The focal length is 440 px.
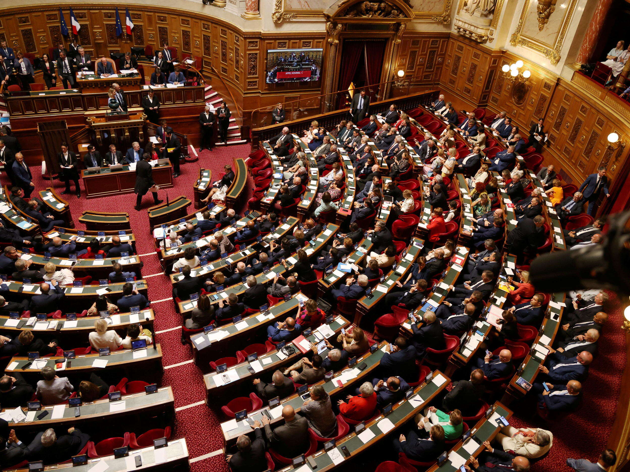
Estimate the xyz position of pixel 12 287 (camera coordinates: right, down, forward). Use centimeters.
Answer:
(-541, 93, 805)

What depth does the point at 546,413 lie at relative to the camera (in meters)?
6.41

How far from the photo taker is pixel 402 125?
1414 cm

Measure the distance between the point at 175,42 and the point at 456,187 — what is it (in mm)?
13013

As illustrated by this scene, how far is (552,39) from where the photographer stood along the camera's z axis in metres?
13.0

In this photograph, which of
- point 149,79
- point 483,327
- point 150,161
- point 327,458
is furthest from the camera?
point 149,79

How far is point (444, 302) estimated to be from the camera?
787 cm

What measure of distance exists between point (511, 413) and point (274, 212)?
269 inches

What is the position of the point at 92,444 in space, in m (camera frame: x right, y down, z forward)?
(-2.78, 2.61, 5.61)

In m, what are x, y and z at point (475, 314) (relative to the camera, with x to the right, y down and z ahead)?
(2.81, 1.38, 7.70)

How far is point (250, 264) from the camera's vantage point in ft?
31.2

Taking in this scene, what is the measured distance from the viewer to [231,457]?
5.35 meters

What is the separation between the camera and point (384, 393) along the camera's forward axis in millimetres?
6306

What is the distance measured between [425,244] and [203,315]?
199 inches

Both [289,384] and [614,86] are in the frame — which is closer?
[289,384]

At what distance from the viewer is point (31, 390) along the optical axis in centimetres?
614

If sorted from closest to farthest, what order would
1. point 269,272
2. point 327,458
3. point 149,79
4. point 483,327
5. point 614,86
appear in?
point 327,458, point 483,327, point 269,272, point 614,86, point 149,79

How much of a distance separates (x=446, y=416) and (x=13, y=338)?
6.81m

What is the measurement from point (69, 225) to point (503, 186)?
36.1 ft

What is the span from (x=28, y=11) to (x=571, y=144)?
60.1 feet

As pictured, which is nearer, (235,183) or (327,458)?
(327,458)

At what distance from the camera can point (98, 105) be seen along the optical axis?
1447cm

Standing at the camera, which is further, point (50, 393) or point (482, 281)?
point (482, 281)
